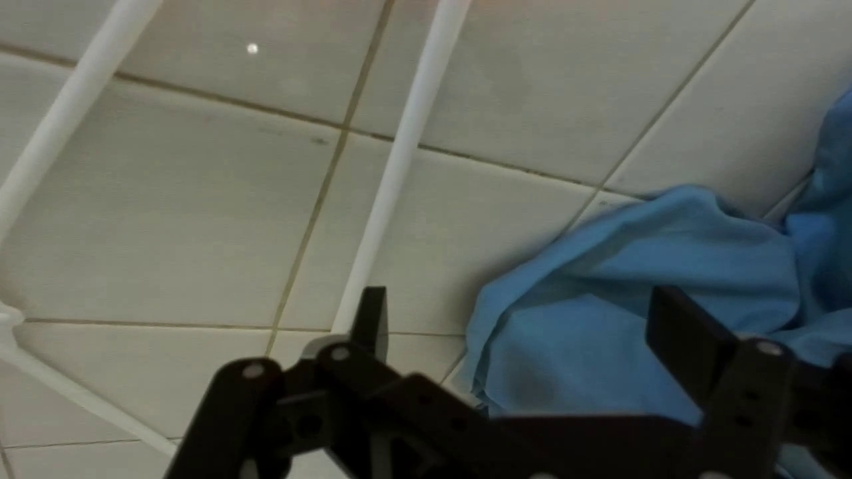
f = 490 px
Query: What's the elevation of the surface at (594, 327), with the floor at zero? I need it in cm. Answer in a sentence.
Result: Measured up from the floor, the surface at (594, 327) is at 3.3 centimetres.
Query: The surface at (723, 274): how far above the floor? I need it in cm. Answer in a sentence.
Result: The surface at (723, 274) is 3.0 centimetres above the floor.
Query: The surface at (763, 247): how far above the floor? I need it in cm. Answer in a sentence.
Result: The surface at (763, 247) is 2.5 centimetres above the floor.
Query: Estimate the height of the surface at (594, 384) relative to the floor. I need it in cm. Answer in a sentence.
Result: Measured up from the floor, the surface at (594, 384) is at 5.6 centimetres.
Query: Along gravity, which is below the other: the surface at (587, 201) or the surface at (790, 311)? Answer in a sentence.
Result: Of the surface at (587, 201) and the surface at (790, 311), the surface at (587, 201) is lower.
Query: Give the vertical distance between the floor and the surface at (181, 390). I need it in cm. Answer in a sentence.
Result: Relative to the floor, the height of the surface at (181, 390) is 0.0 centimetres.
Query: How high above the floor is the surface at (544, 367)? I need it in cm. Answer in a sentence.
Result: Relative to the floor, the height of the surface at (544, 367) is 4.5 centimetres.
